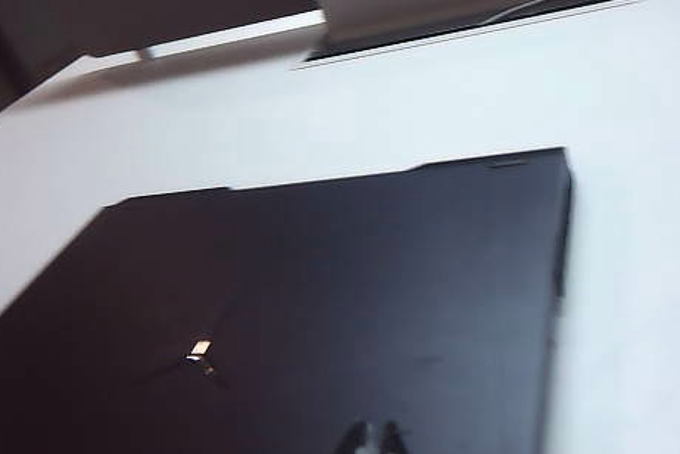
[request] How much reach is still needed along the approach axis to get level with the laptop near (323,327)?
a: 33.3 cm
b: 18.6 cm
[reply] b
[request] Left/right offset of the laptop near (323,327) with respect to the end effector?
a: 5.2 cm to the left
b: 5.2 cm to the right
[reply] a
